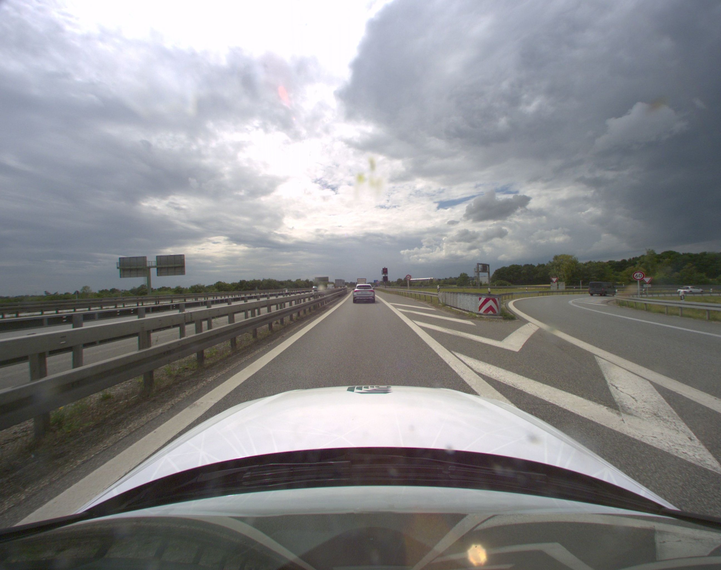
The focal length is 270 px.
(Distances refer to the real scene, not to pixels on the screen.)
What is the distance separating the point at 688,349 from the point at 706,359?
124cm

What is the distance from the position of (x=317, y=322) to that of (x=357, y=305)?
983cm

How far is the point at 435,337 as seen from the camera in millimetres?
7668

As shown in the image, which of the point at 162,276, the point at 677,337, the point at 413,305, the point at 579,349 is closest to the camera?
the point at 579,349

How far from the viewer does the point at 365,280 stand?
66954mm

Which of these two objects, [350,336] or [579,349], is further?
[350,336]

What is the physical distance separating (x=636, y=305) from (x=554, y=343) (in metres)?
23.1

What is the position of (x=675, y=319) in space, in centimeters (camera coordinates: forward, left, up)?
(1244, -1428, -166)

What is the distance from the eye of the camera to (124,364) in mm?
3421

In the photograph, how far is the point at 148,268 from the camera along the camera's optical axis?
5558 centimetres

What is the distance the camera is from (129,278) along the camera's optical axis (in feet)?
185

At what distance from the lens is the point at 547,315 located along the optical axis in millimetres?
13549

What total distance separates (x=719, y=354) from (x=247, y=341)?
11.2 metres

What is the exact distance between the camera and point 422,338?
25.1ft

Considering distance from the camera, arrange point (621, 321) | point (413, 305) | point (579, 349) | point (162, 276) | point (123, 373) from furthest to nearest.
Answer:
1. point (162, 276)
2. point (413, 305)
3. point (621, 321)
4. point (579, 349)
5. point (123, 373)

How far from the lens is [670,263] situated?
71733 mm

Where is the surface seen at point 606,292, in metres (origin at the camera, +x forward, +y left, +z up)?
(43.44, -38.80, -1.37)

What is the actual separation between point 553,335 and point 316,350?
22.4 ft

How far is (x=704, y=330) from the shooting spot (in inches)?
366

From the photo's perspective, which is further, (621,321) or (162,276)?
(162,276)

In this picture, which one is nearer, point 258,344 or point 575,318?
point 258,344

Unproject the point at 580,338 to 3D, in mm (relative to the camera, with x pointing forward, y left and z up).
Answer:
(7503, -5973, -1505)

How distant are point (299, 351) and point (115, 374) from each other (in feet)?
11.5
